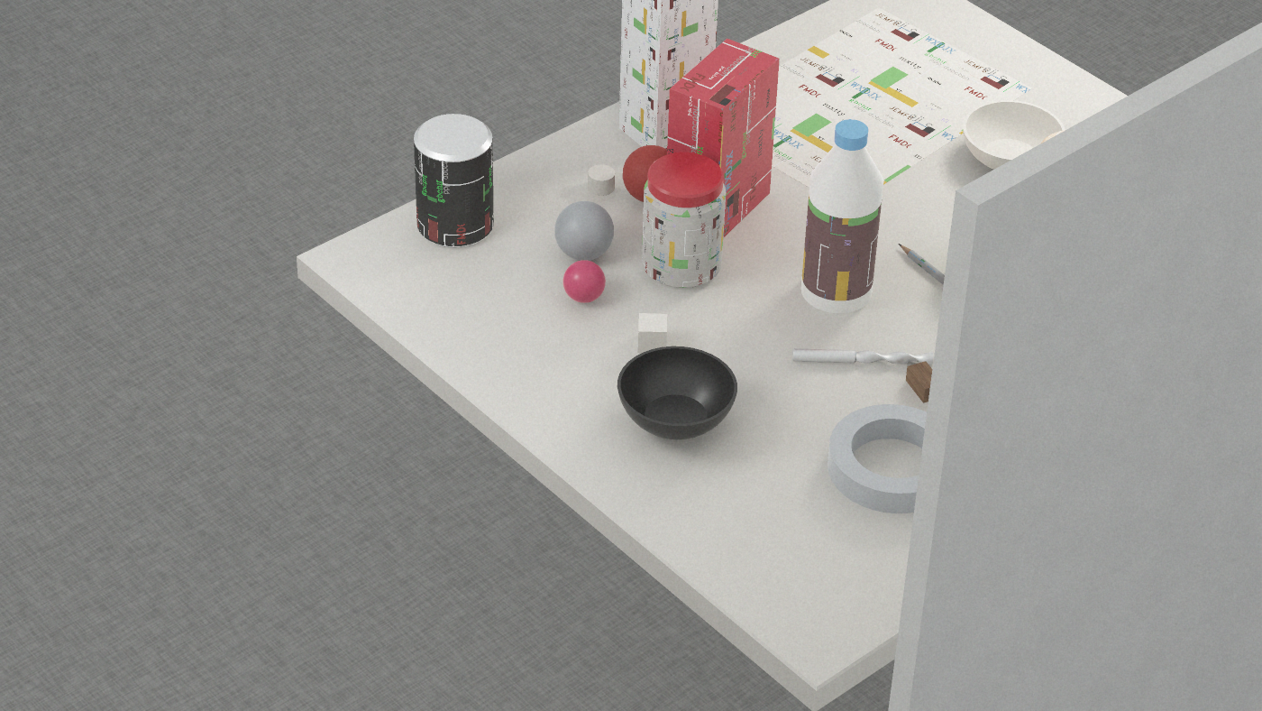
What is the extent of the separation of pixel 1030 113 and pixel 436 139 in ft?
2.038

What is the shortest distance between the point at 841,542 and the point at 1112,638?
0.239 m

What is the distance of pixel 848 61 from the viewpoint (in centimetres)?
277.4

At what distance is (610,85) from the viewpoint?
3793 mm

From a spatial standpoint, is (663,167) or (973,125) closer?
(663,167)

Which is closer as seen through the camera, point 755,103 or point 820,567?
point 820,567

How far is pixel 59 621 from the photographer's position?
297.2cm

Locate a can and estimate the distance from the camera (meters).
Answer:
[453,180], 2.464 meters

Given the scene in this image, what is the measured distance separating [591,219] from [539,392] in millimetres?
199

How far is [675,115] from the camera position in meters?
2.466

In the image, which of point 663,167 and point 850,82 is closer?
point 663,167

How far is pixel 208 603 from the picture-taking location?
2.999 m

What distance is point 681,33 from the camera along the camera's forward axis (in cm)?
255.8

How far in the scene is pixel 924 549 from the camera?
1.887 m

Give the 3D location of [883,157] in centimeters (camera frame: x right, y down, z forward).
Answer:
(25.4, -19.9, 264.7)

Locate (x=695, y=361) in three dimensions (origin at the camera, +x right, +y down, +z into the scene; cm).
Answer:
(5.8, 0.5, 235.7)

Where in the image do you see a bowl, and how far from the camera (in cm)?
(1007,130), 267.2 cm

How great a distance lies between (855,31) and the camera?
2818 millimetres
